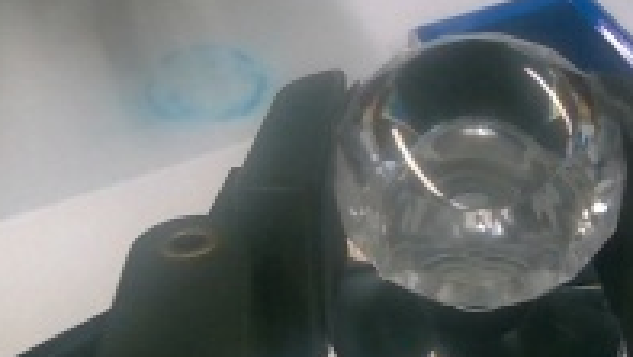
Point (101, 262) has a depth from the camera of 24.9 centimetres.
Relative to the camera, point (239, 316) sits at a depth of 6.5 centimetres.
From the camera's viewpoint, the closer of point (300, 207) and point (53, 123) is point (300, 207).
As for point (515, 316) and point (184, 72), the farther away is point (184, 72).
